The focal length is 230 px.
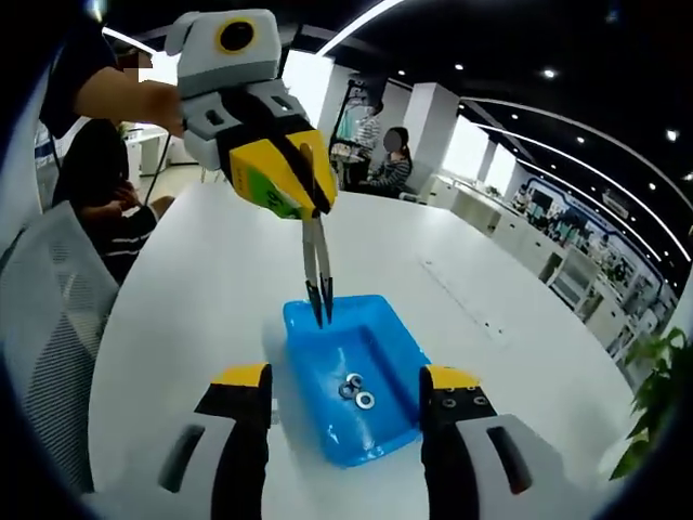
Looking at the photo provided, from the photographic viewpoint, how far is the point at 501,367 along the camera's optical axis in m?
0.273

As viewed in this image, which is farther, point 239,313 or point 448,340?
point 448,340

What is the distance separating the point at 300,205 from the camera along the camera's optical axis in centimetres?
9.1

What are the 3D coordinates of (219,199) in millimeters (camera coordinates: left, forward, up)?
(345, 531, 175)

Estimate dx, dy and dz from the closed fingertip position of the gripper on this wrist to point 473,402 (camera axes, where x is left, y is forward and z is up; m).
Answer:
(-0.044, -0.060, 0.009)

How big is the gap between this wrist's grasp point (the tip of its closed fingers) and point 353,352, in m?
0.135

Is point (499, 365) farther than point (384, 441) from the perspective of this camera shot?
Yes

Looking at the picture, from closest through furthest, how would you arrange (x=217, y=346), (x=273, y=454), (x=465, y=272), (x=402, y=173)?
(x=273, y=454) < (x=217, y=346) < (x=465, y=272) < (x=402, y=173)

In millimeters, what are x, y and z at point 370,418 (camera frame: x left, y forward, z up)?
(-23, 186, -150)

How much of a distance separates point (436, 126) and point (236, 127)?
15.269 feet

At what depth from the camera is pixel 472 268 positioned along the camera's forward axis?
0.559 metres

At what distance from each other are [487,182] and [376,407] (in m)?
6.706

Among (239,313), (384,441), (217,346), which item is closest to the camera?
(384,441)

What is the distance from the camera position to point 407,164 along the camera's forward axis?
6.620 ft

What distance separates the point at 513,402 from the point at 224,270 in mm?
475

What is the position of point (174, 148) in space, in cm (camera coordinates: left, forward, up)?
(321.8, 295.1, 216.0)

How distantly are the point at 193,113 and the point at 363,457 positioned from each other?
0.821 ft

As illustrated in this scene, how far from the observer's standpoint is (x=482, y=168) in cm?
498.9

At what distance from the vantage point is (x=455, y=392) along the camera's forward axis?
0.244 ft

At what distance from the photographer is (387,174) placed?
83.16 inches

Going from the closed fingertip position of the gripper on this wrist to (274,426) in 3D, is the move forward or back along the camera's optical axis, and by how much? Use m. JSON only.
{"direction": "forward", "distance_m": 0.034}

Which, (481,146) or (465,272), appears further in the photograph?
(481,146)

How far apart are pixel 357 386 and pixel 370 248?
32.8 centimetres

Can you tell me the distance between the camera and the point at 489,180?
510.4 cm

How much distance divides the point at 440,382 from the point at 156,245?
1.495 ft

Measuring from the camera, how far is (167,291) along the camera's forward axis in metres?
0.242

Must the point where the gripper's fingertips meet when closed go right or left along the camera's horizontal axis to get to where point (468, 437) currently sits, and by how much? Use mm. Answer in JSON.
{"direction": "right", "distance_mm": 33}
